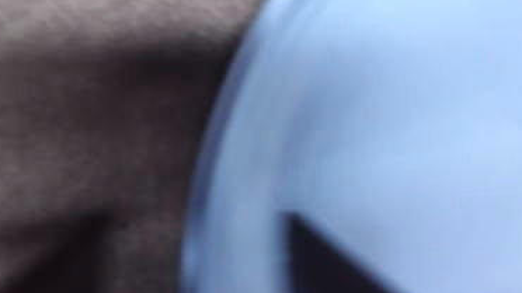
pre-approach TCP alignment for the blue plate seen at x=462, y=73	Right 67 millimetres / up 17 millimetres
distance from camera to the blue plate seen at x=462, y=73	159 millimetres
